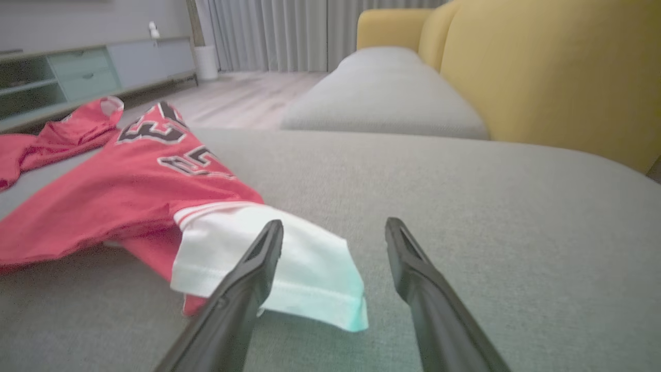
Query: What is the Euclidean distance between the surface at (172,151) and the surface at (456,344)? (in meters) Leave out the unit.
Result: 0.274
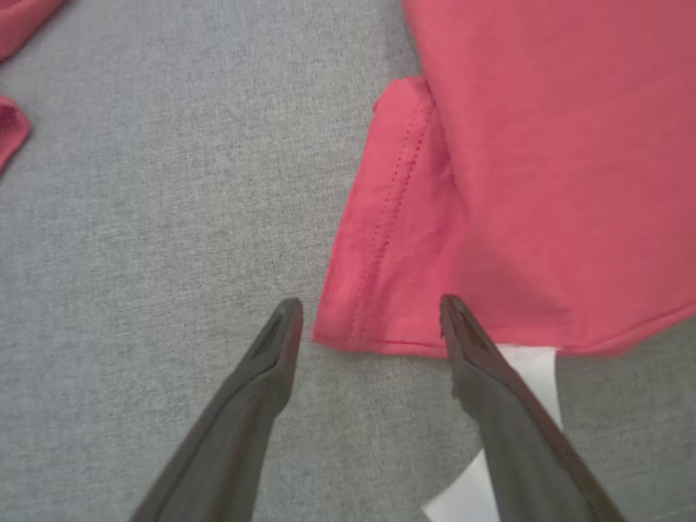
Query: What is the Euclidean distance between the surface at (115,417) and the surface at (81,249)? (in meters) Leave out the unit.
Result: 0.063
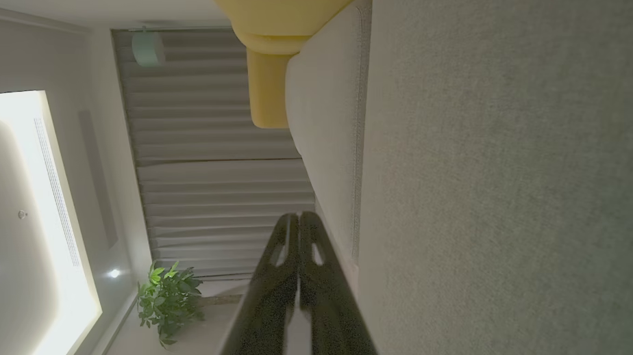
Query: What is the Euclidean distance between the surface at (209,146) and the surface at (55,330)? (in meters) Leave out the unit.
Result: 2.309
